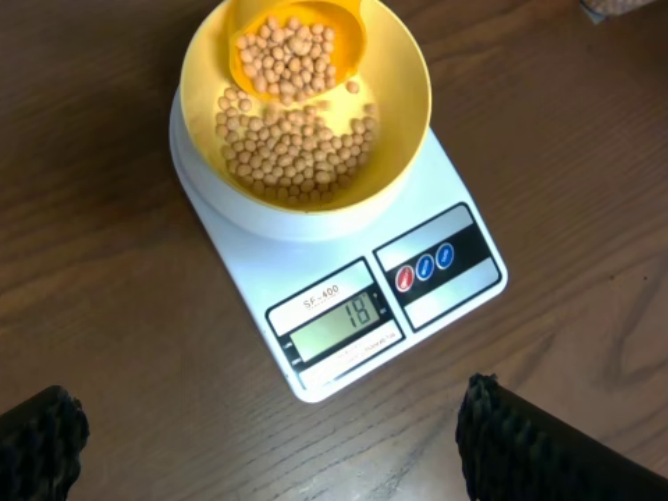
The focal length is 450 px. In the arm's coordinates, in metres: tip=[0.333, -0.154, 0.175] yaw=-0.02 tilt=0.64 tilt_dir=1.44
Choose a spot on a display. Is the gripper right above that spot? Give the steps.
Display: at (341, 323)
Going straight down, the gripper lands at: (243, 361)
Error right in the picture ≈ 0.056 m
Error up in the picture ≈ 0.022 m
Picture right, in the arm's axes = (cos(yaw), sin(yaw)) = (cos(-0.02), sin(-0.02)) = (1.000, -0.020)
Picture up, in the arm's axes = (-sin(yaw), cos(yaw)) = (0.020, 1.000)
Move = error right · picture right + error up · picture up = 0.056 · (1.000, -0.020) + 0.022 · (0.020, 1.000) = (0.056, 0.021) m
Target = tip + move = (0.333, -0.154) + (0.056, 0.021) = (0.389, -0.133) m
Length of the move = √(0.056² + 0.021²) = 0.060 m
Lined up (within 0.02 m)? 0.060 ≥ 0.02, so no
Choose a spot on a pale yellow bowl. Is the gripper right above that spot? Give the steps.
Pale yellow bowl: at (198, 96)
Going straight down, the gripper lands at: (243, 361)
Error right in the picture ≈ -0.028 m
Error up in the picture ≈ 0.130 m
Picture right, in the arm's axes = (cos(yaw), sin(yaw)) = (cos(-0.02), sin(-0.02)) = (1.000, -0.020)
Picture up, in the arm's axes = (-sin(yaw), cos(yaw)) = (0.020, 1.000)
Move = error right · picture right + error up · picture up = -0.028 · (1.000, -0.020) + 0.130 · (0.020, 1.000) = (-0.025, 0.131) m
Target = tip + move = (0.333, -0.154) + (-0.025, 0.131) = (0.308, -0.023) m
Length of the move = √((-0.025)² + 0.131²) = 0.133 m
Lined up (within 0.02 m)? 0.133 ≥ 0.02, so no
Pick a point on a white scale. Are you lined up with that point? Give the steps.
White scale: at (465, 265)
Going straight down, the gripper lands at: (243, 361)
Error right in the picture ≈ 0.133 m
Error up in the picture ≈ 0.059 m
Picture right, in the arm's axes = (cos(yaw), sin(yaw)) = (cos(-0.02), sin(-0.02)) = (1.000, -0.020)
Picture up, in the arm's axes = (-sin(yaw), cos(yaw)) = (0.020, 1.000)
Move = error right · picture right + error up · picture up = 0.133 · (1.000, -0.020) + 0.059 · (0.020, 1.000) = (0.134, 0.056) m
Target = tip + move = (0.333, -0.154) + (0.134, 0.056) = (0.467, -0.098) m
Length of the move = √(0.134² + 0.056²) = 0.145 m
Lined up (within 0.02 m)? 0.145 ≥ 0.02, so no
